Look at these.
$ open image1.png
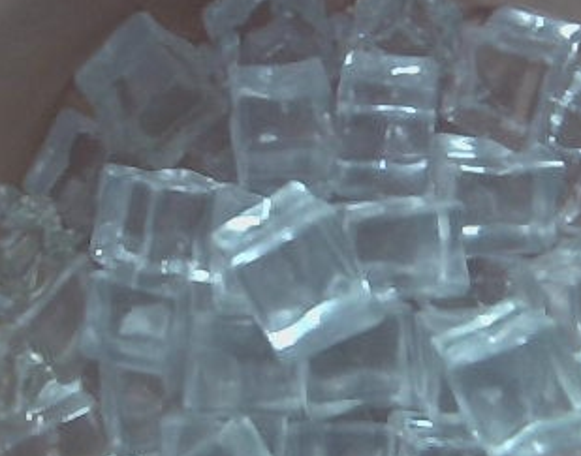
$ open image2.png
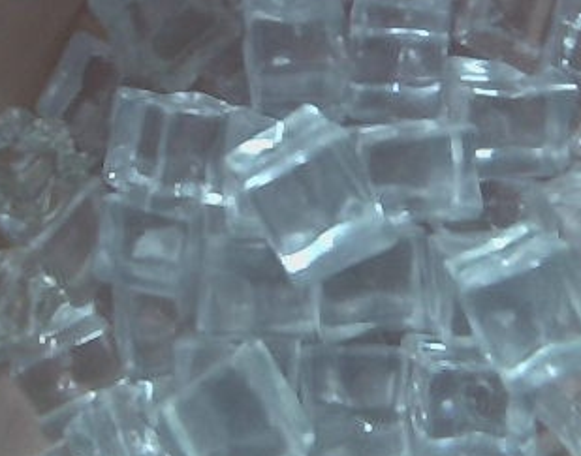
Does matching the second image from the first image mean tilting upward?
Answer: No.
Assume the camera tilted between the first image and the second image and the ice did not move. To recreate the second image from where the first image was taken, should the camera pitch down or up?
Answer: Down.
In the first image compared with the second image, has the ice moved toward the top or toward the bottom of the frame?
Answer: Toward the bottom.
